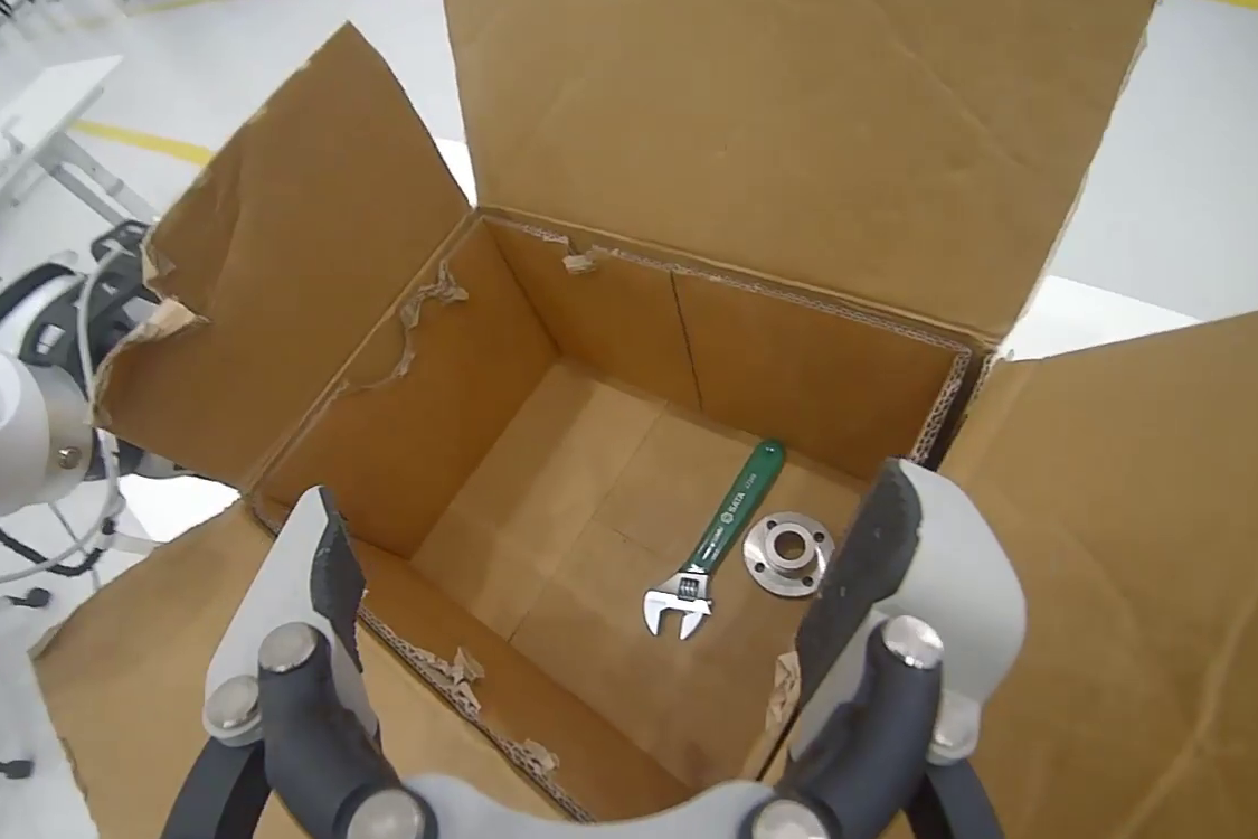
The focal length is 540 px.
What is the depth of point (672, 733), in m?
0.325
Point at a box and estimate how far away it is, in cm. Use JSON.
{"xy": [782, 196], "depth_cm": 21.7}
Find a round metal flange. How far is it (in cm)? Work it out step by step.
Pixel: (786, 549)
Endpoints: (768, 591), (803, 515)
Apparent size = sqrt((803 - 768)^2 + (591 - 515)^2) = 84 px
True size ≈ 5.4 cm
Distance = focal length * true size / apparent size = 540 * 5.4 / 84 = 34.7 cm
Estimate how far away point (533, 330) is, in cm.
42.6
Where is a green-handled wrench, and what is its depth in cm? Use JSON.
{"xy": [688, 590], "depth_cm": 35.6}
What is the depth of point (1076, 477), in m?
0.150
